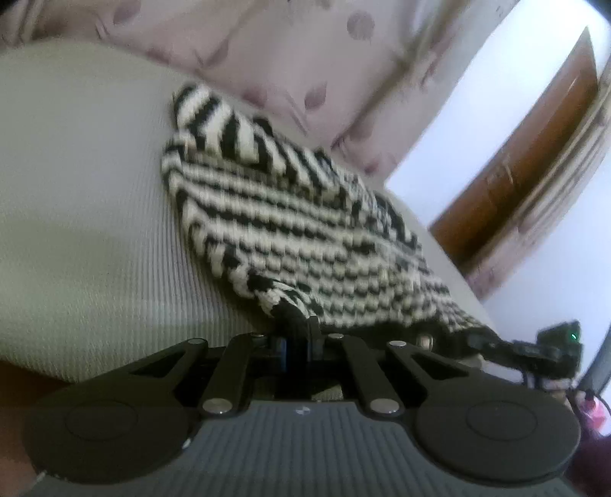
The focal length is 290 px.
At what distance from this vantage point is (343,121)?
2.335 ft

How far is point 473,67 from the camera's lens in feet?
2.123

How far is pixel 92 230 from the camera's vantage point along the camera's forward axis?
132mm

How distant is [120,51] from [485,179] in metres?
1.382

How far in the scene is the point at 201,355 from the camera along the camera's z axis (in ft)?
0.289

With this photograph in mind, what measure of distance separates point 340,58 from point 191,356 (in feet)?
2.379

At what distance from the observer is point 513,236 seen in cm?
122.0

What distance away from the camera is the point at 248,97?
58.3 cm

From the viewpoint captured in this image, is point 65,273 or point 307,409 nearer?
point 307,409

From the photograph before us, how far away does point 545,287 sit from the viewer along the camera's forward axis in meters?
1.288

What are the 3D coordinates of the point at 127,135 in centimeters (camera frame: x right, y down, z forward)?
(-16.3, -11.4, 21.2)

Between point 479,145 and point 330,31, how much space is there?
2.507 feet

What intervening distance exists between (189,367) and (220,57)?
24.88 inches

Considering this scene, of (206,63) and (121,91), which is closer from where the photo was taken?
(121,91)

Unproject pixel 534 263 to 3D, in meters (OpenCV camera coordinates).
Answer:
(1.480, 0.037, 1.358)

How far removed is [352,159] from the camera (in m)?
0.799

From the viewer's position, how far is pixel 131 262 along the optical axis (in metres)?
0.140

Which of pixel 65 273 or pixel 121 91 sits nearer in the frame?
pixel 65 273

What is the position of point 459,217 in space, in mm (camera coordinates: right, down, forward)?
(748, -192, 1195)

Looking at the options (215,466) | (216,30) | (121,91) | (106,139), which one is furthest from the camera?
(216,30)

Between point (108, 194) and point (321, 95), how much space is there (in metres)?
0.638

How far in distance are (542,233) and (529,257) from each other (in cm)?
19.0

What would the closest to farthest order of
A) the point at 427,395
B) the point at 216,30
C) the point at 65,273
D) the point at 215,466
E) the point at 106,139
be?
the point at 215,466, the point at 427,395, the point at 65,273, the point at 106,139, the point at 216,30
